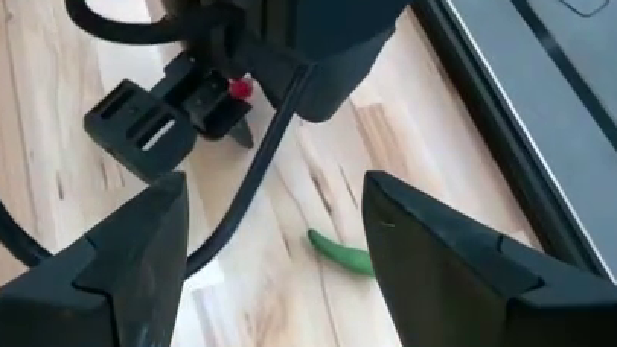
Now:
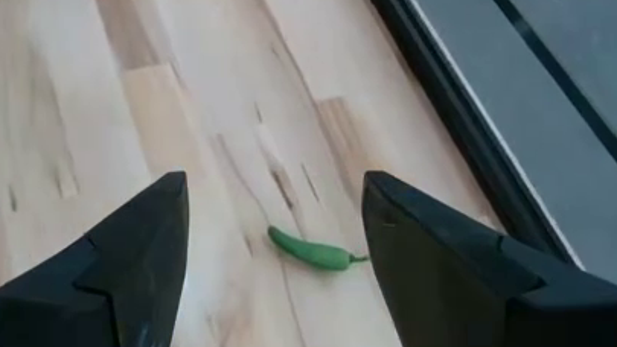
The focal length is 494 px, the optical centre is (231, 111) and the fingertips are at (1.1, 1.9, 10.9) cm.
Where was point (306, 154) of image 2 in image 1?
[346, 159]
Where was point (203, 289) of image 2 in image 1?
[241, 288]
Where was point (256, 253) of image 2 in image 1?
[295, 255]
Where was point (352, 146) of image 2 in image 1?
[391, 154]
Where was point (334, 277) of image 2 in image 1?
[369, 281]
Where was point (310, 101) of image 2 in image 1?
[350, 106]
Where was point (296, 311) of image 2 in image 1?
[331, 312]
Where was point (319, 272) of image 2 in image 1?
[355, 276]
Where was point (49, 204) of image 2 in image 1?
[95, 194]
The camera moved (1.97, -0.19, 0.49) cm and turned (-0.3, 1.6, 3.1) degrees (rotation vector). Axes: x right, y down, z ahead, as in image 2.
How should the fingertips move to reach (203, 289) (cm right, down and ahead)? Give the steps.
In image 1: (241, 288)
Lens distortion: small
Without the rotation = (241, 288) rotated by (0.3, -1.6, -3.1) degrees = (237, 285)
Parallax in x = 237 − 203 = 34 px
Pixels from centre = 237 − 231 = 6 px
Depth = (focal length × move right − pixels from centre × move ahead) / parallax = (494 × 1.97 − 6 × 0.49) / 34 = (973.18 − 2.94) / 34 = 970.24 / 34 = 28.5 cm
Right of the camera = (x − centre x) × depth / focal length = (203 − 231) × 28.5 / 494 = -1.6 cm
Down from the camera = (y − centre y) × depth / focal length = (289 − 111) × 28.5 / 494 = 10.3 cm
From the fingertips = (right, down, depth) − fingertips = (-1.6, 10.3, 28.5) − (1.1, 1.9, 10.9) = (-2.7, 8.4, 17.6) cm
Between the fingers? no
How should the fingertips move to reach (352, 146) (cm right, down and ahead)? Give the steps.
In image 1: (391, 154)
Lens distortion: small
Without the rotation = (391, 154) rotated by (0.3, -1.6, -3.1) degrees = (378, 143)
Parallax in x = 378 − 352 = 26 px
Pixels from centre = 378 − 231 = 147 px
Depth = (focal length × move right − pixels from centre × move ahead) / parallax = (494 × 1.97 − 147 × 0.49) / 26 = (973.18 − 72.03) / 26 = 901.15 / 26 = 34.7 cm
Right of the camera = (x − centre x) × depth / focal length = (352 − 231) × 34.7 / 494 = 8.5 cm
Down from the camera = (y − centre y) × depth / focal length = (146 − 111) × 34.7 / 494 = 2.5 cm
From the fingertips = (right, down, depth) − fingertips = (8.5, 2.5, 34.7) − (1.1, 1.9, 10.9) = (7.4, 0.6, 23.8) cm
Between the fingers? no
